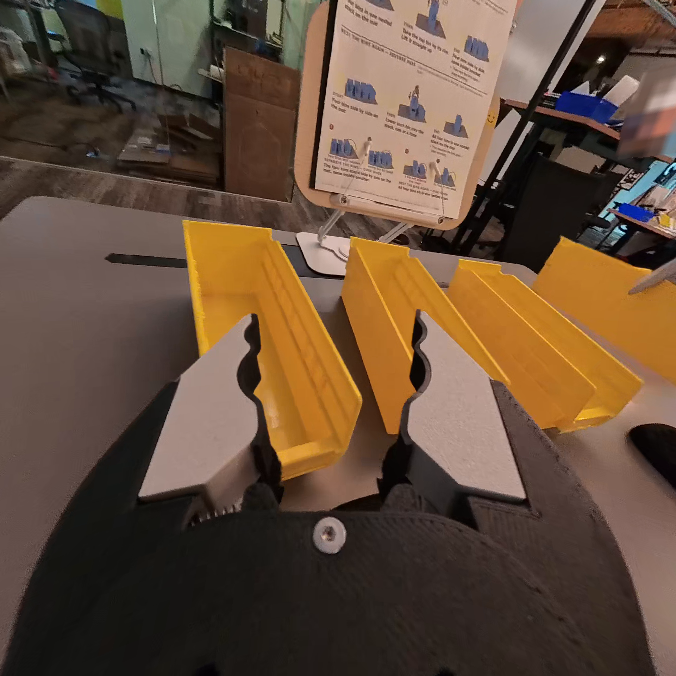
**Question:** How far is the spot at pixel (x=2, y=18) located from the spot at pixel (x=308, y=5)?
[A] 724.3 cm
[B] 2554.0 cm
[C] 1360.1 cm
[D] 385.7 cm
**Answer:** [D]

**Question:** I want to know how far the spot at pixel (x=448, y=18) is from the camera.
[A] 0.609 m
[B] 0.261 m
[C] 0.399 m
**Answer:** [C]

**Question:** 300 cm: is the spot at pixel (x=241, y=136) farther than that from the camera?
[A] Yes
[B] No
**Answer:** [B]

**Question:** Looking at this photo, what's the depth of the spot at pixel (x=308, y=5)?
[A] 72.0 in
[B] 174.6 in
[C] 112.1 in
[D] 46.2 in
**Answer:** [B]

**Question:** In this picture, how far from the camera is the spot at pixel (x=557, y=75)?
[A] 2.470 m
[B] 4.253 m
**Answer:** [B]

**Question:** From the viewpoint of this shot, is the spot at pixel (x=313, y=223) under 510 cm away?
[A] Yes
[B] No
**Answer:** [A]

